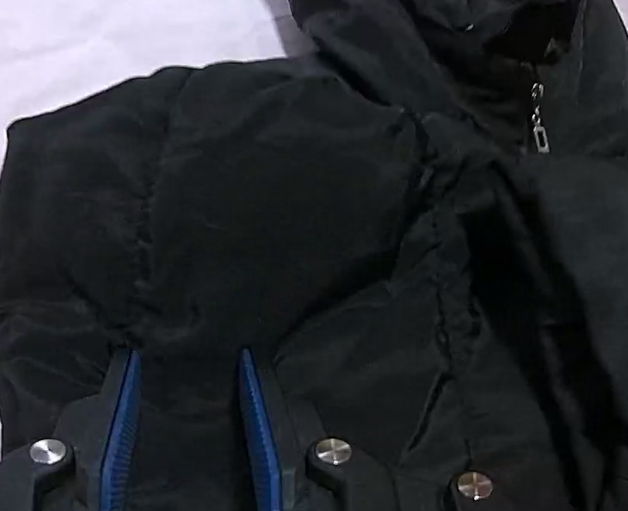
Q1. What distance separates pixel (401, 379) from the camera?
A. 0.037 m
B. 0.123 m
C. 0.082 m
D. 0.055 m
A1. B. 0.123 m

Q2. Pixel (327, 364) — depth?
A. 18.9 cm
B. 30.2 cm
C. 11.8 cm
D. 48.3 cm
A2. C. 11.8 cm

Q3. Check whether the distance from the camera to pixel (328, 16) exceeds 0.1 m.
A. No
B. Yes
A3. B. Yes

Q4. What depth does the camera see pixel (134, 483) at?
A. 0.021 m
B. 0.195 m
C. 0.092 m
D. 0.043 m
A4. C. 0.092 m

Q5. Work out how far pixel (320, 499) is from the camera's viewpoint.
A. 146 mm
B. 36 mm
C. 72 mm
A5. C. 72 mm

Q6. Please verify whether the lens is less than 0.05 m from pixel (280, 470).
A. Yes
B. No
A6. B. No

